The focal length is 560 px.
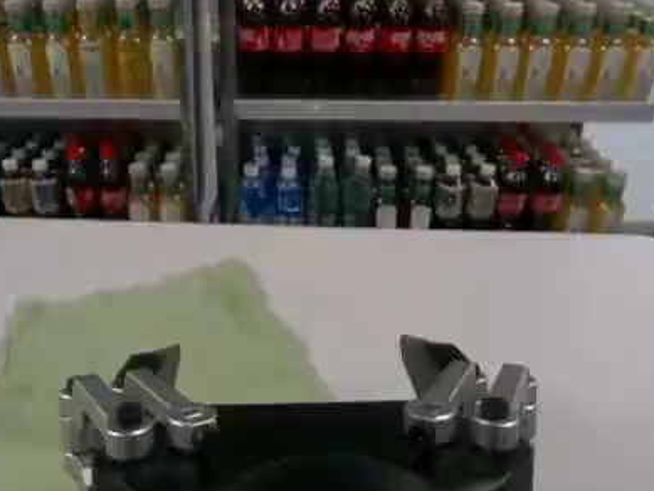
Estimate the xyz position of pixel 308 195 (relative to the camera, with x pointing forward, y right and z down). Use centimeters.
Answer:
(124.8, -4.4, -11.1)

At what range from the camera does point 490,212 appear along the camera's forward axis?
1271 mm

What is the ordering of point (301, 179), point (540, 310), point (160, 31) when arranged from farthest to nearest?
1. point (301, 179)
2. point (160, 31)
3. point (540, 310)

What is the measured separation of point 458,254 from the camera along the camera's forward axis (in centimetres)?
46.8

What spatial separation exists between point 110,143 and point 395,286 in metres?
0.987

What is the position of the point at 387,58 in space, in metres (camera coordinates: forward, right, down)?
(1.149, 0.122, -0.384)

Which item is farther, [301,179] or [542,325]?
[301,179]

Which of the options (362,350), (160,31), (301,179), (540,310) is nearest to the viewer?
(362,350)

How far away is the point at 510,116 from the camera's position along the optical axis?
119.1cm

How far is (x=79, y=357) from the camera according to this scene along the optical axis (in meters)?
0.328

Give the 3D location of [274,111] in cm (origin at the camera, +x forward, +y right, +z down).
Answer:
(114.4, -11.0, -27.6)

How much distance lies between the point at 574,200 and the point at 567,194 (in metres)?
0.021

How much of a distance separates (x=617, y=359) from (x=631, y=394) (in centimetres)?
3.2

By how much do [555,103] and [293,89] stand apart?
540 millimetres

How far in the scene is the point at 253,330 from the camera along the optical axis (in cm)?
36.3

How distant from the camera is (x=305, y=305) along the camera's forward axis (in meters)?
0.391

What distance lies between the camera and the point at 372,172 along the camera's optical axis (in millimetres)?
1267

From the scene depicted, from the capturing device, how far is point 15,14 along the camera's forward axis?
105.7 cm

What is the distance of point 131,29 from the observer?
3.594 feet

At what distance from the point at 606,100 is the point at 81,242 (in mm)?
1136

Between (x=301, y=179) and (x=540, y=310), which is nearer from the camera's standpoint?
(x=540, y=310)

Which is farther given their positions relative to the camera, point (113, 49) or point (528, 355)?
point (113, 49)

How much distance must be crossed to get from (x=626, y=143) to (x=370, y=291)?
1.662 m
